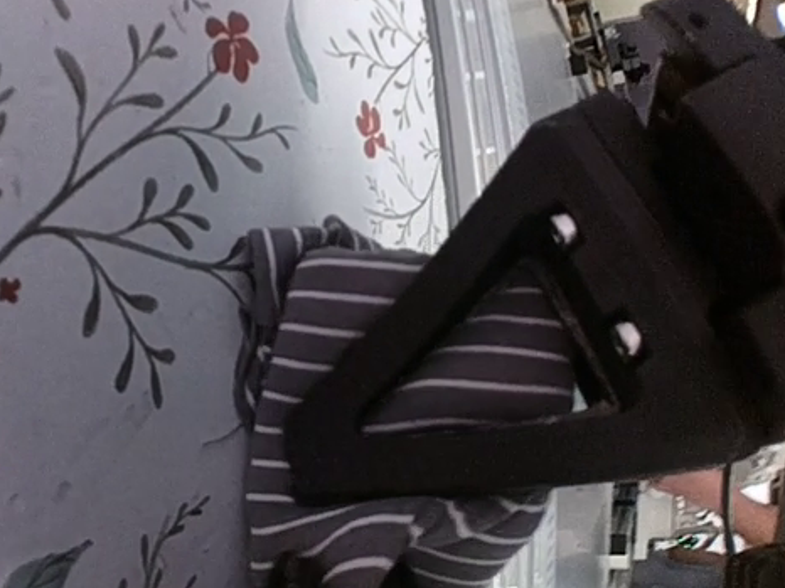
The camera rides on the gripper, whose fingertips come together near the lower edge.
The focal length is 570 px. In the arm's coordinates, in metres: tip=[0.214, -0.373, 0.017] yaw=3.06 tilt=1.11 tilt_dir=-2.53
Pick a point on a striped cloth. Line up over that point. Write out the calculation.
Striped cloth: at (325, 278)
Where the gripper would land: (284, 561)
Gap right in the picture ≈ 0.008 m
Gap up in the picture ≈ 0.056 m
Picture right, in the arm's axes = (cos(yaw), sin(yaw)) = (cos(3.06), sin(3.06)) = (-0.997, 0.082)
Picture up, in the arm's axes = (-sin(yaw), cos(yaw)) = (-0.082, -0.997)
Move = gap right × picture right + gap up × picture up = 0.008 × (-0.997, 0.082) + 0.056 × (-0.082, -0.997) = (-0.013, -0.055) m
Goal = tip + move = (0.214, -0.373) + (-0.013, -0.055) = (0.201, -0.428) m
Distance to move = √((-0.013)² + (-0.055)²) = 0.057 m
Already lined up (within 0.02 m)? 0.057 ≥ 0.02, so no
